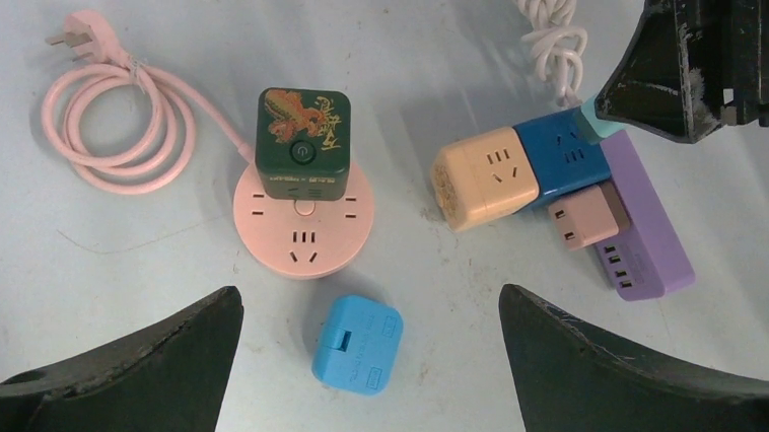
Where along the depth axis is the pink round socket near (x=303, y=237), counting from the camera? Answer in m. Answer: 0.311 m
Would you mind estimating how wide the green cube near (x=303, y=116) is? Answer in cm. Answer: 5.5 cm
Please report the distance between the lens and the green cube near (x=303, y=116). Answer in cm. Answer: 26.4 cm
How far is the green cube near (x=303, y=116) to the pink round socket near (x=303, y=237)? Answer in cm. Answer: 8.7 cm
